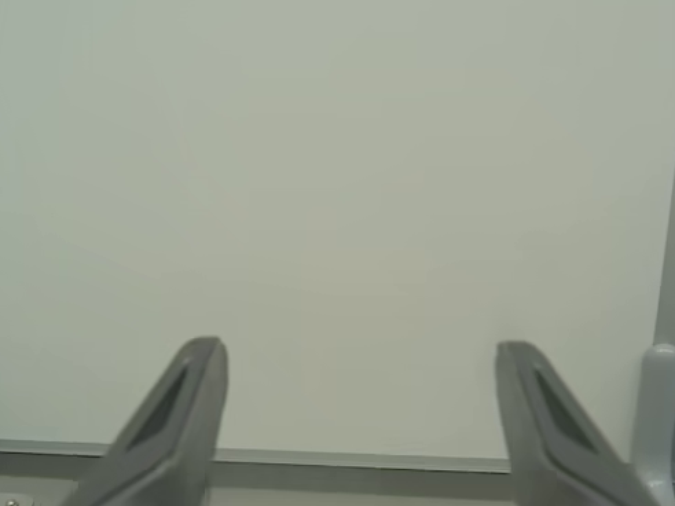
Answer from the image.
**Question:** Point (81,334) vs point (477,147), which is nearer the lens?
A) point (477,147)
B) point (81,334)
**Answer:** A)

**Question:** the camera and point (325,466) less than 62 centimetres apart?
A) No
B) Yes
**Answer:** A)

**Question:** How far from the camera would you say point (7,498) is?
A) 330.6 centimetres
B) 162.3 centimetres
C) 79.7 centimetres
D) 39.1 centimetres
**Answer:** C)

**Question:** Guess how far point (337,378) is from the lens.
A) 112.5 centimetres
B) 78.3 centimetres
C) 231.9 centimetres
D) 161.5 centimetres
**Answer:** B)

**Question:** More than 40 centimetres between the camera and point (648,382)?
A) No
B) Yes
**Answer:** B)

